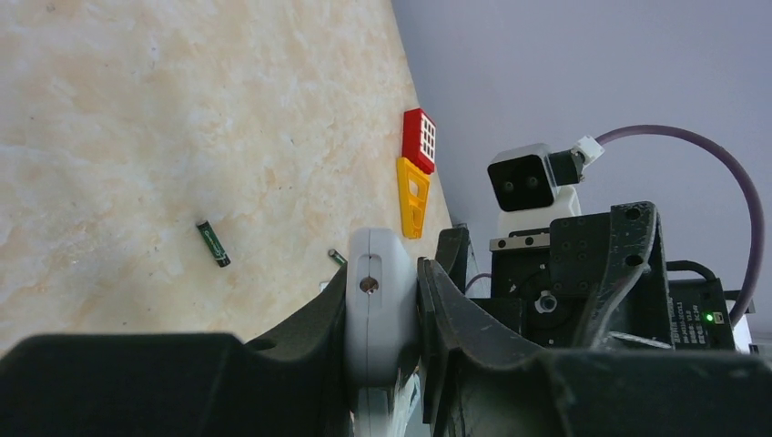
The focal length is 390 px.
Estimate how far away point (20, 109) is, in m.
0.239
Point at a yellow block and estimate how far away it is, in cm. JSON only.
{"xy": [413, 195], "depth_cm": 65.9}
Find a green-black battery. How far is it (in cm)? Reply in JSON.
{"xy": [205, 228], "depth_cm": 33.1}
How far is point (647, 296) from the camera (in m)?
0.203
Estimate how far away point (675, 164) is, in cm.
66.0
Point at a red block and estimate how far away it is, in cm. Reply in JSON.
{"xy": [419, 129], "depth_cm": 66.9}
